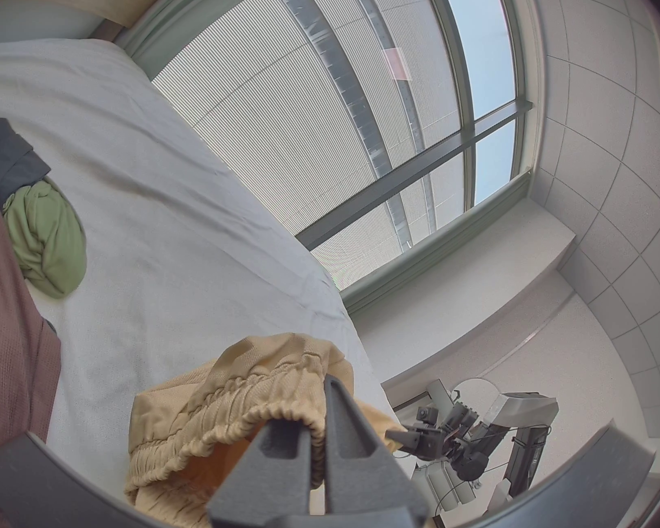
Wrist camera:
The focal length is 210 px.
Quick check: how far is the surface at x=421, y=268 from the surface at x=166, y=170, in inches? Roughly 87.0in.
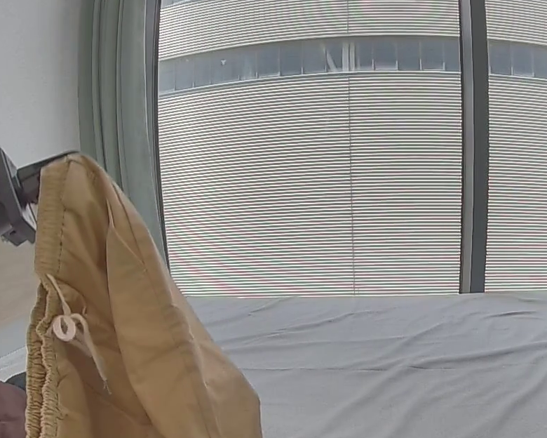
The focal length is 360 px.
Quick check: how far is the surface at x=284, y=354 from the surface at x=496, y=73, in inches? Roughly 53.6in.
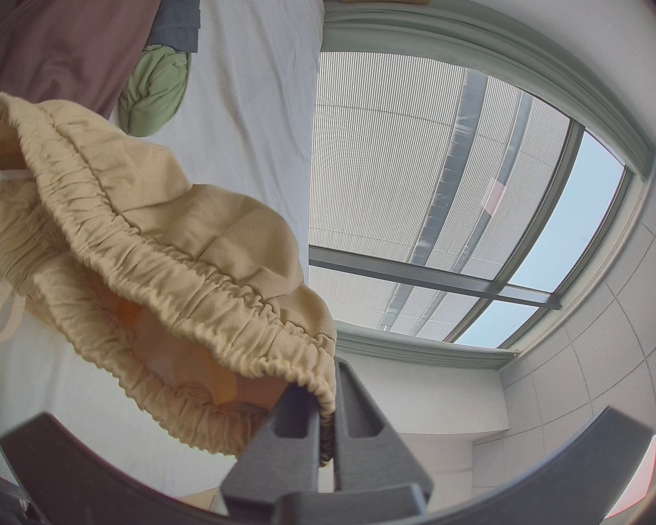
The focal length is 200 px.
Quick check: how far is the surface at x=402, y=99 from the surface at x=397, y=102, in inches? Roughly 1.2in.
